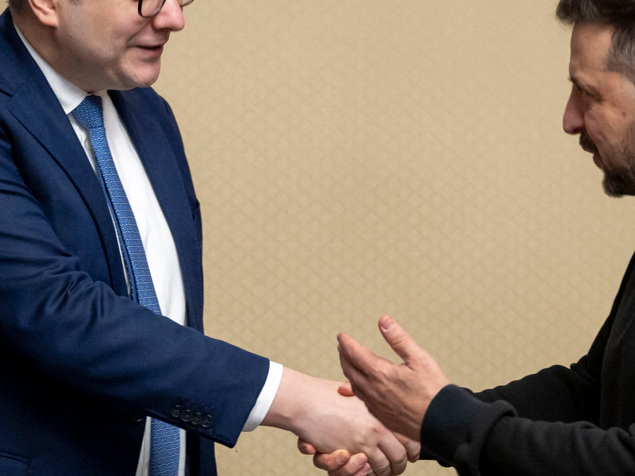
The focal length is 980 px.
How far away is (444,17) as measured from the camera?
9.27 ft

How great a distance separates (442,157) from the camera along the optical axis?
114 inches

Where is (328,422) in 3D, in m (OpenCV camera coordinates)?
(0.02, 0.31, 1.67)

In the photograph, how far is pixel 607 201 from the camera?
2.96 metres

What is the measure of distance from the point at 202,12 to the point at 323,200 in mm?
640

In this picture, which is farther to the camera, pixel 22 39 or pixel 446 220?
pixel 446 220

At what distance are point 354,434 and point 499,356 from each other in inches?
53.6

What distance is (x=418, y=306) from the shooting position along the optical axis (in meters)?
2.93

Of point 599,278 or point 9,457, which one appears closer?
point 9,457

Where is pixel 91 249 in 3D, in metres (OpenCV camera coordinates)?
(-0.35, 0.02, 1.54)

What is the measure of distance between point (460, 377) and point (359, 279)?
439mm

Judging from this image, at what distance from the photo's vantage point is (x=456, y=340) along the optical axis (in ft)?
9.72

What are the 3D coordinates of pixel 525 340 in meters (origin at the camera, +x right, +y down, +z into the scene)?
(0.63, 0.31, 2.99)

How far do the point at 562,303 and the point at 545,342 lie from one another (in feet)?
0.42

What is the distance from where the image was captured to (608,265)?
2988 mm

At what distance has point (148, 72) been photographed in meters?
1.66

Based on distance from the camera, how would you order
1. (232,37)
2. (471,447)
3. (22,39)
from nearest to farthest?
(471,447)
(22,39)
(232,37)

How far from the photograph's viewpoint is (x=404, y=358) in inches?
57.7

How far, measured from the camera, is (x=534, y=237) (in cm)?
295

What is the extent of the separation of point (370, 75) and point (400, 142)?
8.5 inches

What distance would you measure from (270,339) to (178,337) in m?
1.40

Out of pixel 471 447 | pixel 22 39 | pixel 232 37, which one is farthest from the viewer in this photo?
pixel 232 37

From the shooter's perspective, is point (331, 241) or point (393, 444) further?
point (331, 241)
